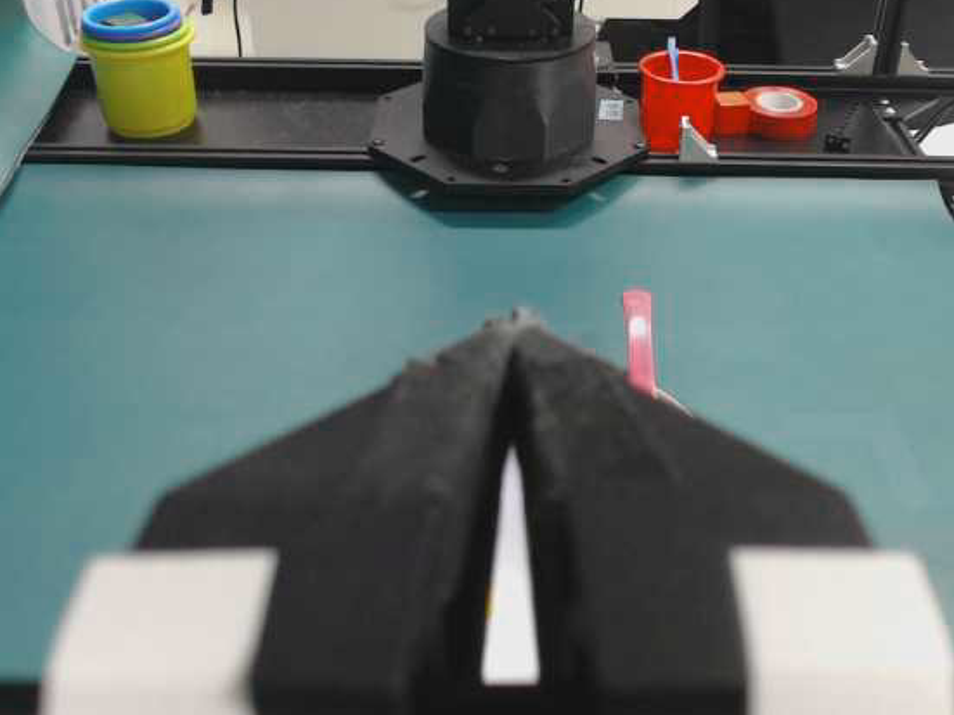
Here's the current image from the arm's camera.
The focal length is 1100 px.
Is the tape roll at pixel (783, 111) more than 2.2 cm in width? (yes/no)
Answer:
Yes.
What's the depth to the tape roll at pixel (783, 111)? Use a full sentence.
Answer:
Along the camera's viewing axis, the tape roll at pixel (783, 111) is 847 mm out.
